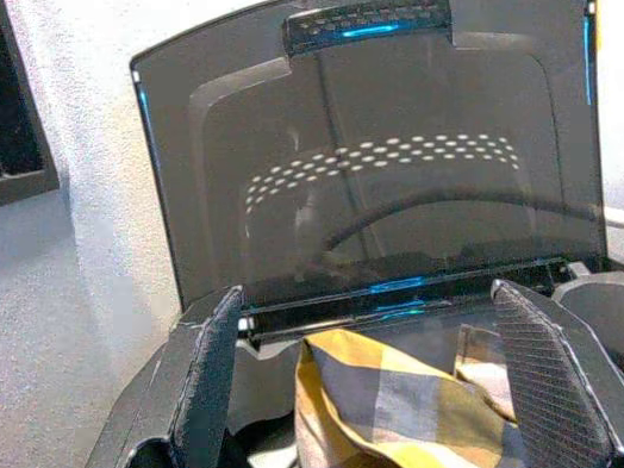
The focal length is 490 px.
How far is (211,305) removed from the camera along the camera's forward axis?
0.097 metres

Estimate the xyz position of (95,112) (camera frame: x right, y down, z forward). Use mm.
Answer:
(-250, -141, 560)

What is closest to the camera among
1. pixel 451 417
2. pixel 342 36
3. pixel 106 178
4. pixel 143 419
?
pixel 143 419

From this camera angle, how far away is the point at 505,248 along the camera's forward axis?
1.587 ft

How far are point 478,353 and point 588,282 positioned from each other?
4.77 inches

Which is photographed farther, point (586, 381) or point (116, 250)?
point (116, 250)

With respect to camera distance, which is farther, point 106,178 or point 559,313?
point 106,178

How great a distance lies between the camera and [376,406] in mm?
282

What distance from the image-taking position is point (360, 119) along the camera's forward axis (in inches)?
16.84

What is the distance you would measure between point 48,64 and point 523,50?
497 millimetres

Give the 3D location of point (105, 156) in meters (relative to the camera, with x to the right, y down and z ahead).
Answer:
(-0.243, -0.091, 0.569)

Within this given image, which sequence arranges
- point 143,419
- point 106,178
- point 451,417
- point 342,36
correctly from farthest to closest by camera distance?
point 106,178, point 342,36, point 451,417, point 143,419

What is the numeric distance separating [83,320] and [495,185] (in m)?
0.458

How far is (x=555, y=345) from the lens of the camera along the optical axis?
84mm

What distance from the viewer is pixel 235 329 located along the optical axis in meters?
0.099

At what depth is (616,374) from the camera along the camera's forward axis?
0.077m

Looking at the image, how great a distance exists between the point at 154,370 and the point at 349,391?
226 millimetres

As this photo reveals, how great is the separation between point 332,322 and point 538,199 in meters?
0.233

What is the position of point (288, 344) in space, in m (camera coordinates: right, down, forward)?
(-0.022, 0.105, 0.462)

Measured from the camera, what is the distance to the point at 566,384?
7.9cm

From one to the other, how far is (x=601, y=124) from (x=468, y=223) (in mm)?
310

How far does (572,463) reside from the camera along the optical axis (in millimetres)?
76
